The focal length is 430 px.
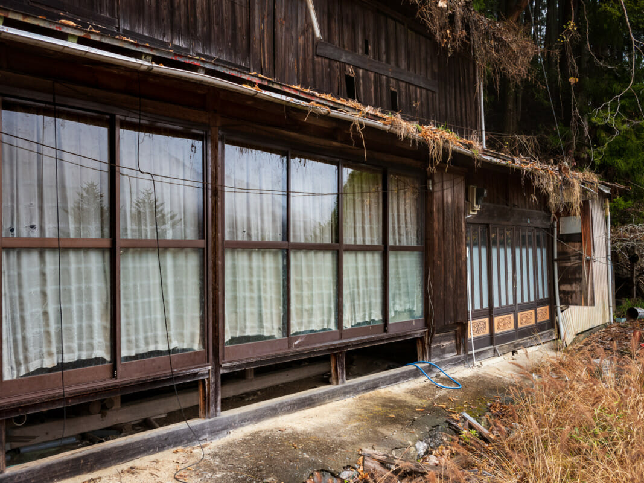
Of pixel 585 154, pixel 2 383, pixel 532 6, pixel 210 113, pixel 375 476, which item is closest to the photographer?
pixel 2 383

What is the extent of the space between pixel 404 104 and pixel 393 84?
386 mm

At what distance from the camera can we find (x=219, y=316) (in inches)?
176

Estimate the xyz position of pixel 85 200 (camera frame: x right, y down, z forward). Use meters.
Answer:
(-2.03, -0.36, 3.70)

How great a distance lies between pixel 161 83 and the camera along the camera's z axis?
13.3 feet

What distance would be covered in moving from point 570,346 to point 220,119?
23.4 ft

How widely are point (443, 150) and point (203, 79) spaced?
4.50 meters

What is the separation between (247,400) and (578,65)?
52.4 ft

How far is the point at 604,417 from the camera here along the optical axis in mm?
4178

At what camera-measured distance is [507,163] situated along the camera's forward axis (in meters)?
7.20

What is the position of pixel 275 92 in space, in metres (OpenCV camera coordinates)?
(-0.47, -1.52, 4.41)

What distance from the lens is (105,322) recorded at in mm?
3776

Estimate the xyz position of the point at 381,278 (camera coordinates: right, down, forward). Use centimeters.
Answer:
(87, 54, 641)

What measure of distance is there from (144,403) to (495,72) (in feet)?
28.4

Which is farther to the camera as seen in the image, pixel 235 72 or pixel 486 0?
pixel 486 0

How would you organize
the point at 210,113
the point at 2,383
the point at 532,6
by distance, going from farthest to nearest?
1. the point at 532,6
2. the point at 210,113
3. the point at 2,383

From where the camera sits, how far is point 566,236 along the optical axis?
10273 mm

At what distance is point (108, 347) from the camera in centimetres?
378

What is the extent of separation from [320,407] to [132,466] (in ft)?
7.56

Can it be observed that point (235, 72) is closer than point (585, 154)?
Yes

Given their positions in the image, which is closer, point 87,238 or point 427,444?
point 87,238

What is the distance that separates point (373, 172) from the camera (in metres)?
6.33

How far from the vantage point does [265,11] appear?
5362 mm
